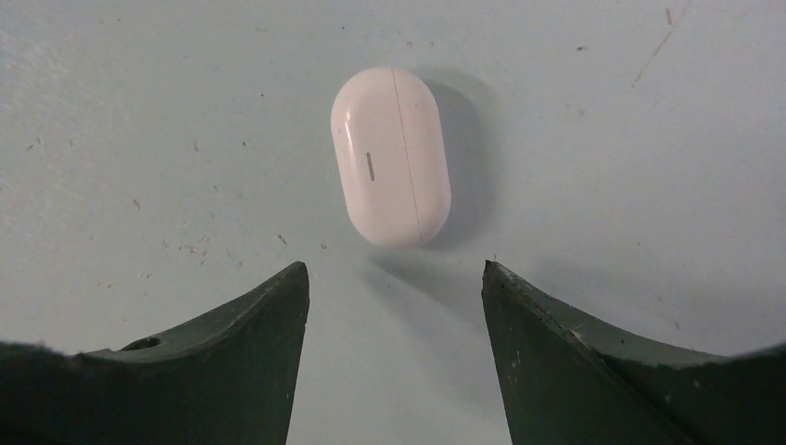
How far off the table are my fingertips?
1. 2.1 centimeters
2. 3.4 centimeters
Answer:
1
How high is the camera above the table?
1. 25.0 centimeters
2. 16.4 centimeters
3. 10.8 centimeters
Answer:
2
